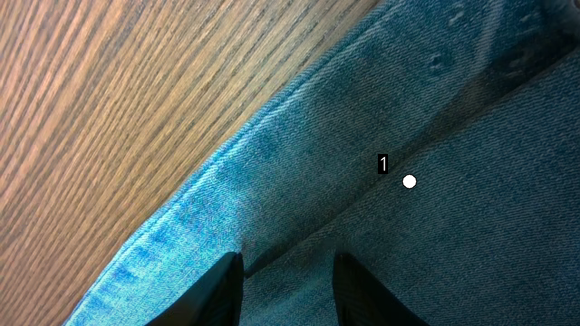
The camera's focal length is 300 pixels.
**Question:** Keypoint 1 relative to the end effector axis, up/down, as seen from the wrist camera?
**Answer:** 1.2 inches up

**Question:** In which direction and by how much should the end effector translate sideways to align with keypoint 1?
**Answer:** 1.4 inches to the right

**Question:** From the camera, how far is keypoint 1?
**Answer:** 3.4 inches

